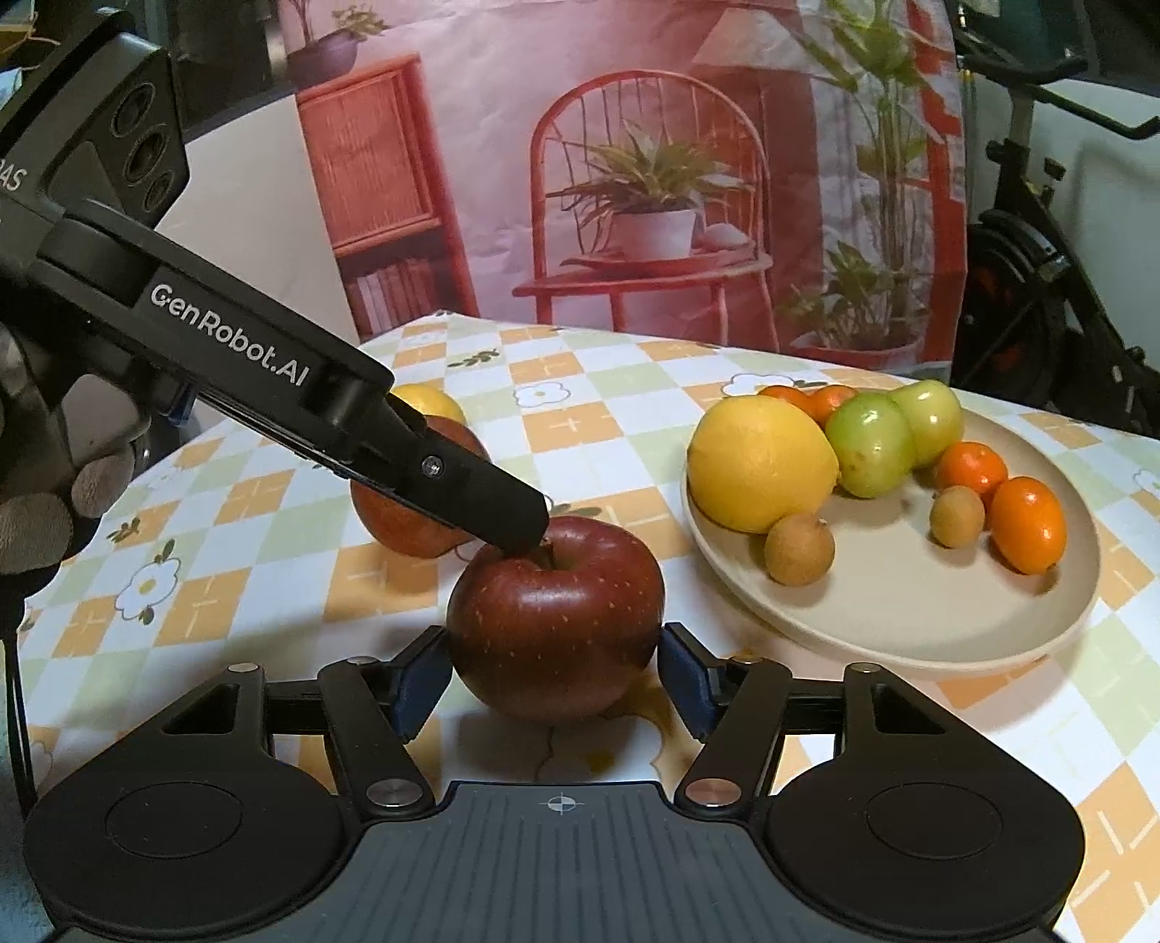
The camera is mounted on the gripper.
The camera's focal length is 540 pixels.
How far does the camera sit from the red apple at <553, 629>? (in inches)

Roughly 4.7 in from the viewpoint.

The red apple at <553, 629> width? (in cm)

That'd be about 5.2 cm.

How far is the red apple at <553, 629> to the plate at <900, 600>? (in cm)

It comes to 14.3 cm.

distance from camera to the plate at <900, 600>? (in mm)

174 mm.

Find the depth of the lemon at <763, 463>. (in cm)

19.1 cm or so.

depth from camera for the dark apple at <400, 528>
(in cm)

22.3 cm from the camera.

